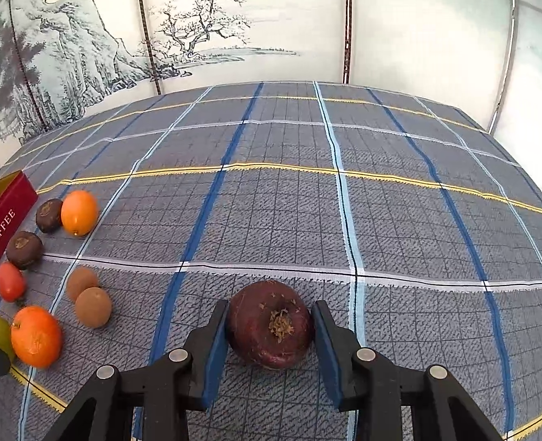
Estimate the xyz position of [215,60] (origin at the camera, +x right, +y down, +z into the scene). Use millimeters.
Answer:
(-135, -401, 523)

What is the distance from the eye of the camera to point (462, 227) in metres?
0.162

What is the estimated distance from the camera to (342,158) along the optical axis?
229 millimetres

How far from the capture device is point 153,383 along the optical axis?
5.7 centimetres

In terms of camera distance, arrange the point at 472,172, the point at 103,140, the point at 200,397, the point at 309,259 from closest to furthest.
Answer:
the point at 200,397 → the point at 309,259 → the point at 472,172 → the point at 103,140

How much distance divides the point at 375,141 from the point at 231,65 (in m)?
0.455

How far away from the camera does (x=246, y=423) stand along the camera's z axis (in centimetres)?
8.5

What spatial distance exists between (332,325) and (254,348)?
1.27 inches

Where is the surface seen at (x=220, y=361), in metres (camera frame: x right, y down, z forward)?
(-0.019, 0.052, 0.082)

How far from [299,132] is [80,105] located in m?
0.748

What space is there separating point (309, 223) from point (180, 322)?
0.104 metres

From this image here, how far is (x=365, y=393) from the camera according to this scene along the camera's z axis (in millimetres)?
58

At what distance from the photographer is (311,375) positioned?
101 millimetres

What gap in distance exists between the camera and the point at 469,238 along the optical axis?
0.505 feet

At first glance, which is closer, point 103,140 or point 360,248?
point 360,248

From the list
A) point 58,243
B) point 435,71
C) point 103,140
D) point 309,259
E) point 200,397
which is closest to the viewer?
point 200,397

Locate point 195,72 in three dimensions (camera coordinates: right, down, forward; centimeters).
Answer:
(-19.3, -38.5, 54.7)

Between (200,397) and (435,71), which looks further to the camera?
(435,71)

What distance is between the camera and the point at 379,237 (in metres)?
0.159

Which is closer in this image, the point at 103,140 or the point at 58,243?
the point at 58,243

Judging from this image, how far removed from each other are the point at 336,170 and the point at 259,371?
17.3 centimetres

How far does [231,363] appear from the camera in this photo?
0.107 m

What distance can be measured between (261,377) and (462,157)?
1.072ft
